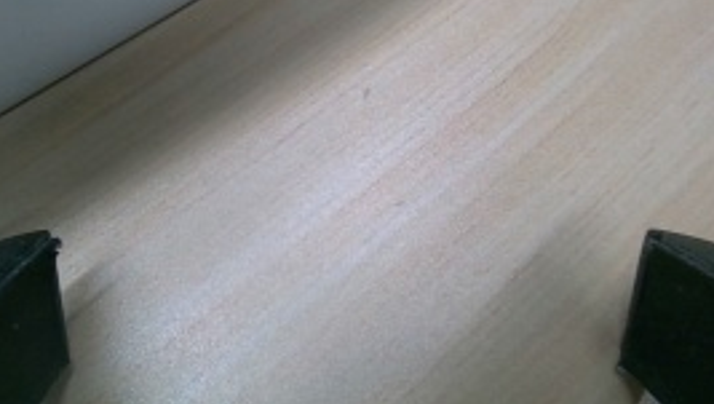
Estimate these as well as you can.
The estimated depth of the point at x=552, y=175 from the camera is 11.6 cm.
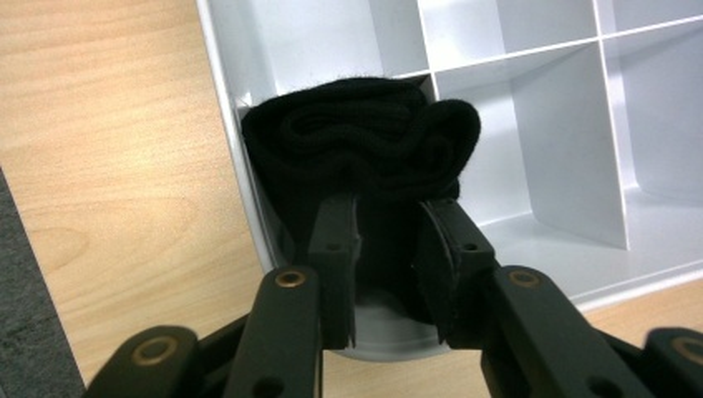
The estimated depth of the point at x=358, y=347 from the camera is 9.5 cm.
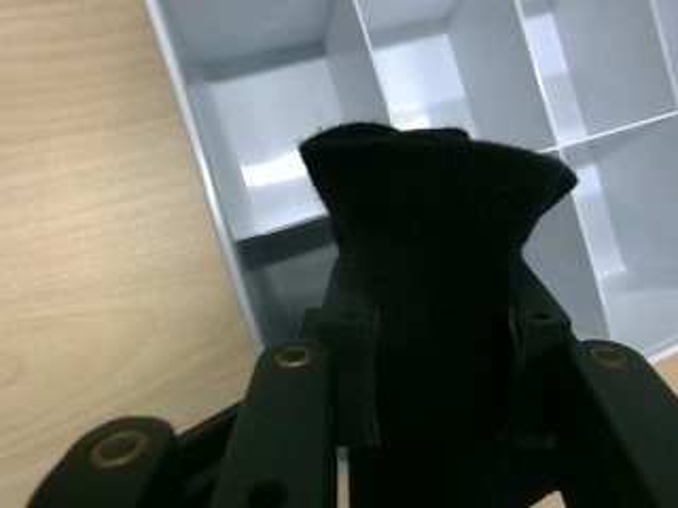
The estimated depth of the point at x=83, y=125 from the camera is 18.8 cm.
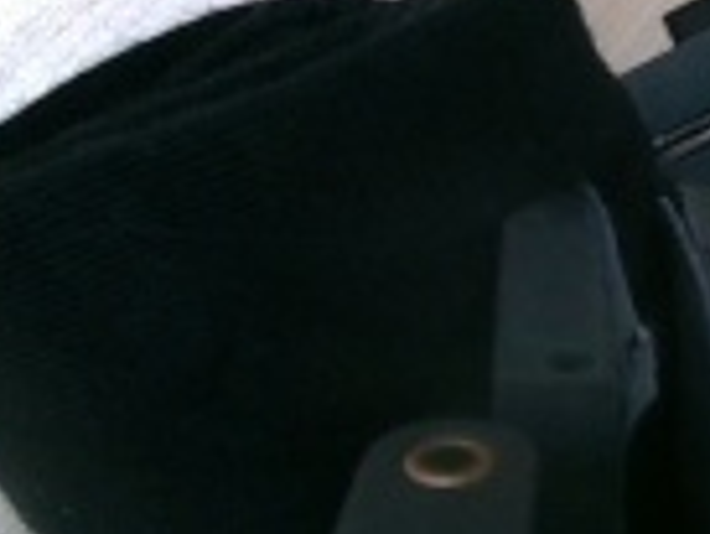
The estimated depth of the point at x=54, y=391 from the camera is 9.1 cm.
